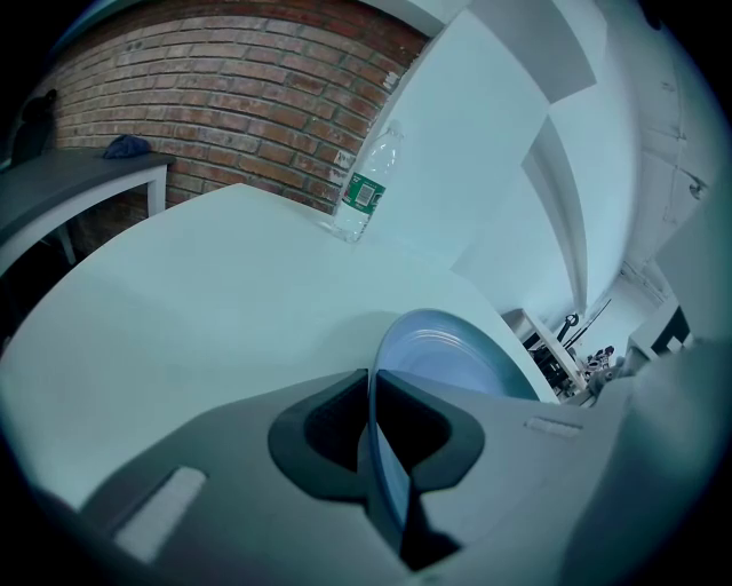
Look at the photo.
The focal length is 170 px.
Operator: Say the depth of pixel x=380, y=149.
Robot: about 23.2 centimeters
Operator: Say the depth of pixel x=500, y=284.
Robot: about 81.1 centimeters
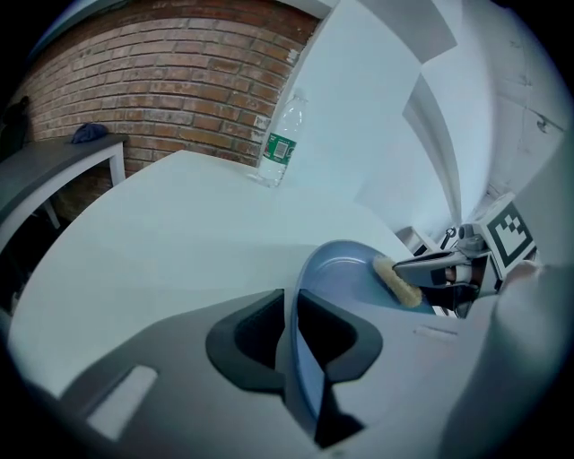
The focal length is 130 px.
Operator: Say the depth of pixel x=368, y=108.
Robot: about 33.2 centimeters
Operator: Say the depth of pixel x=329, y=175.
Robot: about 47.5 centimeters
